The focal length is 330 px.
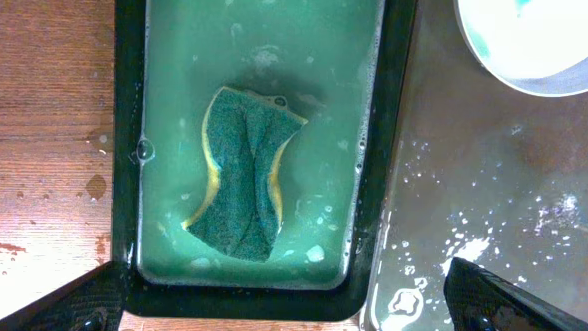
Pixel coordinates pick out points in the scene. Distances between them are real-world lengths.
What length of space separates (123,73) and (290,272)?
0.200m

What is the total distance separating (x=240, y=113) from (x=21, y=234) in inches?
7.90

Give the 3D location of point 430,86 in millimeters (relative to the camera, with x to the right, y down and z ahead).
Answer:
(112, -65, 267)

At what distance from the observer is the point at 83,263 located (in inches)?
10.23

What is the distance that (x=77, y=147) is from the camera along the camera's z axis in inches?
9.60

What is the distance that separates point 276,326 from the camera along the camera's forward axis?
29.1 cm

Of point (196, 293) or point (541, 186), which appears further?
point (541, 186)

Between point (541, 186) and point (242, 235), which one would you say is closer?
point (242, 235)

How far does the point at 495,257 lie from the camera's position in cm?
30.2

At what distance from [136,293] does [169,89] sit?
162mm

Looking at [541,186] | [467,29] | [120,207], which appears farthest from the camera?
[541,186]

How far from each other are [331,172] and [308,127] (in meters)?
0.042

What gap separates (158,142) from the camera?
245 mm

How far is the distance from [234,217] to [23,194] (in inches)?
6.57

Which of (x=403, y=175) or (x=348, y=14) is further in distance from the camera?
(x=403, y=175)

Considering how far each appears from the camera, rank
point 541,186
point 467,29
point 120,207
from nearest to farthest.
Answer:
1. point 120,207
2. point 467,29
3. point 541,186

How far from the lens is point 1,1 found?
0.222 metres

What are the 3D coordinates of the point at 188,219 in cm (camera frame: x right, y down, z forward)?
(-8.2, 4.2, 25.2)

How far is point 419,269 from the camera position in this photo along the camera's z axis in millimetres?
295

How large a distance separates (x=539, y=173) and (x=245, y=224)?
264 mm

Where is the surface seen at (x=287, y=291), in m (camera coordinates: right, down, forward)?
(-0.006, 0.107, 0.277)

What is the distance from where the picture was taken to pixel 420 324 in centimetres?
30.5

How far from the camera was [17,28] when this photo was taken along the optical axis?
22.6 centimetres
